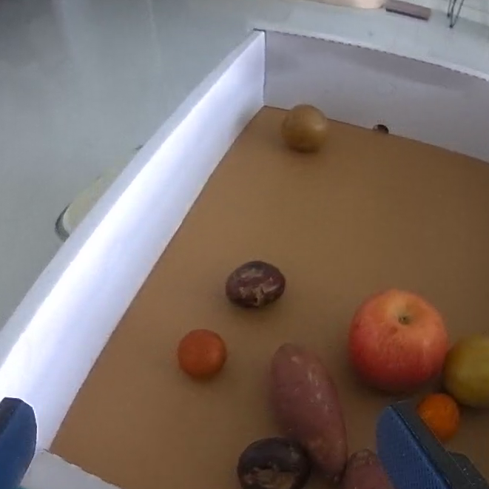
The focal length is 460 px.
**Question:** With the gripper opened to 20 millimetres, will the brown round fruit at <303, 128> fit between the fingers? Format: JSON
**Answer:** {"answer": false}

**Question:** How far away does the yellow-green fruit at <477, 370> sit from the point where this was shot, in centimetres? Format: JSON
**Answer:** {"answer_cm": 24.9}

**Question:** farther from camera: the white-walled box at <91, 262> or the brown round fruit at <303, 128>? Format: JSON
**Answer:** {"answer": "brown round fruit"}

